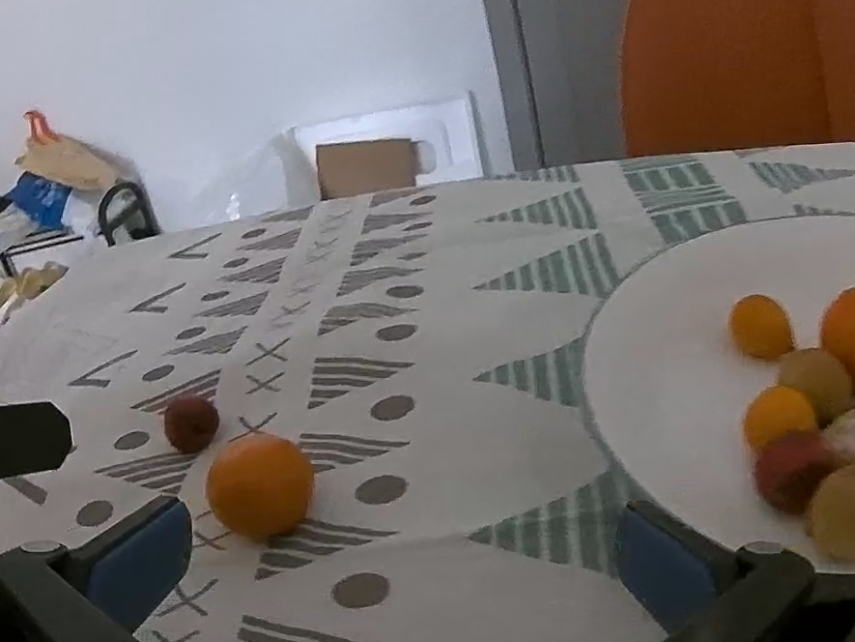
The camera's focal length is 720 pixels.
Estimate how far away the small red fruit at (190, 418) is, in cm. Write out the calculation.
Physical span: about 2.6 cm
Opposite edges: (182, 394), (201, 451)
Span in pixels = sqrt((201 - 182)^2 + (451 - 394)^2) = 60 px
Distance = focal length * physical span / span in pixels = 720 * 2.6 / 60 = 31.2 cm
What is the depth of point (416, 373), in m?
0.312
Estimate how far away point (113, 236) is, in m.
1.779
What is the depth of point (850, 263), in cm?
26.3
